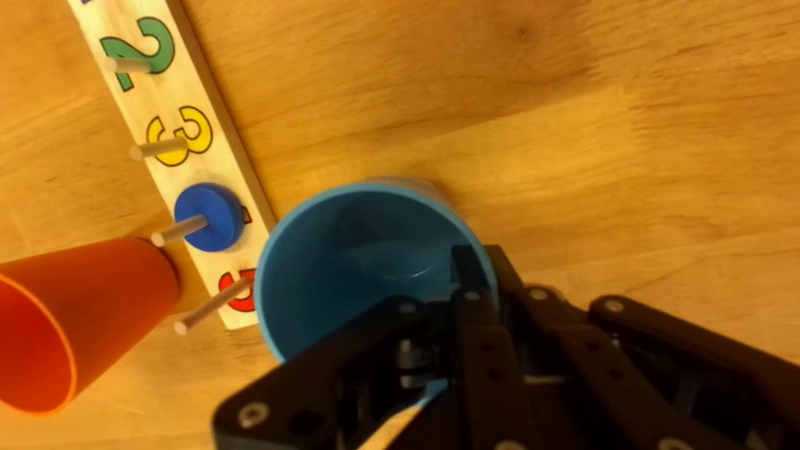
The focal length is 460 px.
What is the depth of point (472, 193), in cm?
22.4
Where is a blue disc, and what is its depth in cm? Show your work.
Location: (220, 218)
Edge pixels: (194, 184), (228, 248)
Apparent size = sqrt((228 - 194)^2 + (248 - 184)^2) = 72 px
Physical size: about 3.7 cm
Distance from the camera = focal length * physical size / apparent size = 460 * 3.7 / 72 = 23.6 cm
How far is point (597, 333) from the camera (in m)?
0.103
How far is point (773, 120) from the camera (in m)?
0.184
